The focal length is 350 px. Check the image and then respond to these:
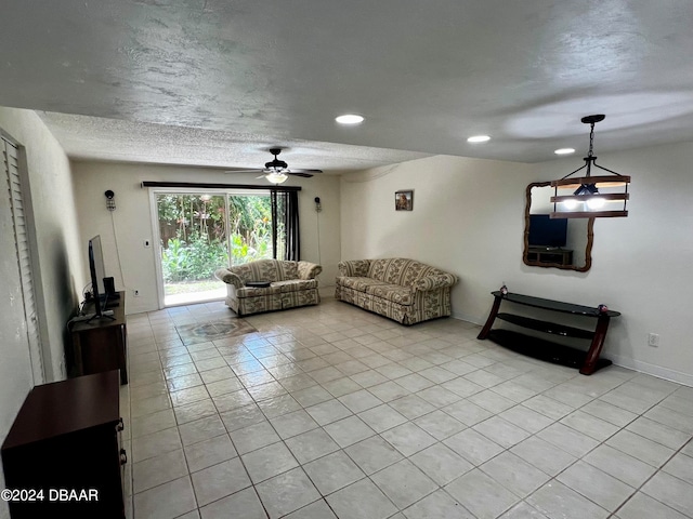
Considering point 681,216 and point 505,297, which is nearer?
point 681,216

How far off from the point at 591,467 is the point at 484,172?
341cm

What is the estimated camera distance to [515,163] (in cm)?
418

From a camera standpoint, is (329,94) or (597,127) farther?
(597,127)

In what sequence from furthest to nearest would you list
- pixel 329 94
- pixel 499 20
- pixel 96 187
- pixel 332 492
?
1. pixel 96 187
2. pixel 332 492
3. pixel 329 94
4. pixel 499 20

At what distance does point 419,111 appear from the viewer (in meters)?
1.99

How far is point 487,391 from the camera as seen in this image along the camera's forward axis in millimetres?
3031

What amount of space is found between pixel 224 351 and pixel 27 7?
140 inches

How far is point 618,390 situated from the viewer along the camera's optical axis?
303 centimetres

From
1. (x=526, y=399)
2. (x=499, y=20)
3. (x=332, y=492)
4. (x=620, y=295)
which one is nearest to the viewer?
(x=499, y=20)

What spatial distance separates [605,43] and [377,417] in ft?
8.24

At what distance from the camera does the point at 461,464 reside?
2166mm

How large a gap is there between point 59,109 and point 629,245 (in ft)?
14.7

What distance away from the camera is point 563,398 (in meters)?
2.91

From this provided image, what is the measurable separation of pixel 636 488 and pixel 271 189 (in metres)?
6.08

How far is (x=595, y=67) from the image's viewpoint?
140 cm

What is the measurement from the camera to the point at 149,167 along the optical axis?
5.55 metres

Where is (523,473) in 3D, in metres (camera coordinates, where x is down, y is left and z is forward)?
(1.27, -1.05, 2.09)

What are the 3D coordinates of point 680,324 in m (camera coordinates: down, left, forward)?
(0.58, -2.95, 3.10)

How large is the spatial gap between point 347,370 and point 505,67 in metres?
2.86

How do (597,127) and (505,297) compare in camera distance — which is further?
(505,297)

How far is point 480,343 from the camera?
4148mm

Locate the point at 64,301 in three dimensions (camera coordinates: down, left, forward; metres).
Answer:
(0.37, 2.53, 3.15)
